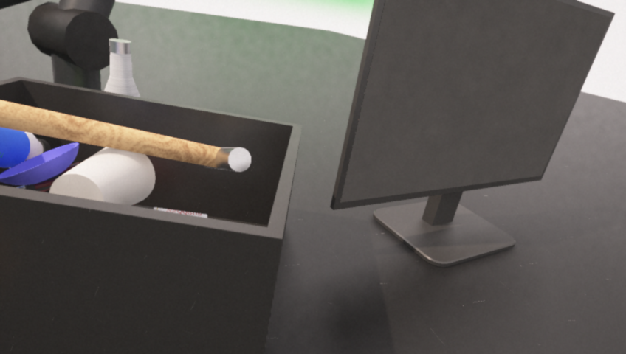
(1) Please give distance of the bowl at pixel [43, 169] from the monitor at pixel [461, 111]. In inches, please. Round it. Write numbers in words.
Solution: Twenty-one inches.
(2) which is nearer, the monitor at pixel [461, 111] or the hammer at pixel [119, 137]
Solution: The hammer.
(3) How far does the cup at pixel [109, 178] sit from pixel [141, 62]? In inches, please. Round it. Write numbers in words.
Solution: Fifty-five inches.
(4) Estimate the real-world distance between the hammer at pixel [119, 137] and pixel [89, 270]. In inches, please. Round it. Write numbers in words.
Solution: Six inches.
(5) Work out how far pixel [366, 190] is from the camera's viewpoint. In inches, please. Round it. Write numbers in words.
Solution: Twenty-two inches.
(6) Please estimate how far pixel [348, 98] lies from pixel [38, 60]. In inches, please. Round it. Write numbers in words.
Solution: Forty-four inches.
